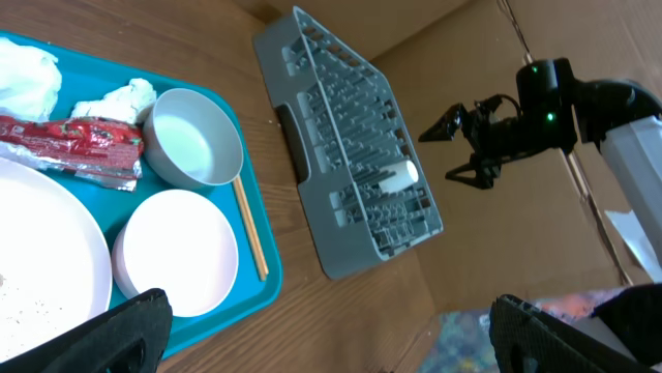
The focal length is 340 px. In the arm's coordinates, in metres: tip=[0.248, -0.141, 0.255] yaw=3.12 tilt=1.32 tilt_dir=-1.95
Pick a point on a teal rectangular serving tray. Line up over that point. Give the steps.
Teal rectangular serving tray: pixel (93, 76)
Spot straight below the gripper: below the image
Offset right in the image ≈ -0.063 m
Offset up in the image ≈ 0.272 m
Image right, in the arm's axes = (cos(yaw), sin(yaw)) = (cos(3.12), sin(3.12)) = (-1.000, 0.022)
Image up, in the arm's axes = (-sin(yaw), cos(yaw)) = (-0.022, -1.000)
Move = offset right × image right + offset up × image up = -0.063 × (-1.000, 0.022) + 0.272 × (-0.022, -1.000) = (0.057, -0.273) m
Goal = tip + move = (0.248, -0.141) + (0.057, -0.273) = (0.305, -0.414) m
Length of the move = √(0.057² + (-0.273)²) = 0.279 m
Lined up before moving (within 0.02 m)? 0.279 ≥ 0.02, so no
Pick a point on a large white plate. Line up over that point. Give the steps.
Large white plate: pixel (56, 273)
Spot straight below the gripper: below the image
Offset right in the image ≈ -0.006 m
Offset up in the image ≈ 0.076 m
Image right, in the arm's axes = (cos(yaw), sin(yaw)) = (cos(3.12), sin(3.12)) = (-1.000, 0.022)
Image up, in the arm's axes = (-sin(yaw), cos(yaw)) = (-0.022, -1.000)
Move = offset right × image right + offset up × image up = -0.006 × (-1.000, 0.022) + 0.076 × (-0.022, -1.000) = (0.004, -0.076) m
Goal = tip + move = (0.248, -0.141) + (0.004, -0.076) = (0.252, -0.217) m
Length of the move = √(0.004² + (-0.076)²) = 0.076 m
Lined up before moving (within 0.02 m)? 0.076 ≥ 0.02, so no
